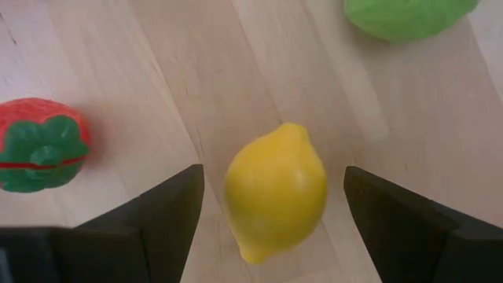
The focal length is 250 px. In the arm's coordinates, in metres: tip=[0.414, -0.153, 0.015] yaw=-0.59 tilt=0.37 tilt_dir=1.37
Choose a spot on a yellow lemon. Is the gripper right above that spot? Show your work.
Yellow lemon: pixel (277, 178)
Spot straight below the gripper: (275, 182)
Gap right in the image ≈ 0.002 m
Gap up in the image ≈ 0.005 m
Image right, in the arm's axes = (cos(yaw), sin(yaw)) = (cos(-0.59), sin(-0.59)) = (0.831, -0.556)
Image up, in the arm's axes = (-sin(yaw), cos(yaw)) = (0.556, 0.831)
Move = gap right * image right + gap up * image up = 0.002 * (0.831, -0.556) + 0.005 * (0.556, 0.831) = (0.004, 0.003) m
New position = tip + move = (0.414, -0.153) + (0.004, 0.003) = (0.418, -0.150) m
Length of the move = sqrt(0.004^2 + 0.003^2) = 0.005 m
Lined up (within 0.02 m)? 0.005 < 0.02, so yes
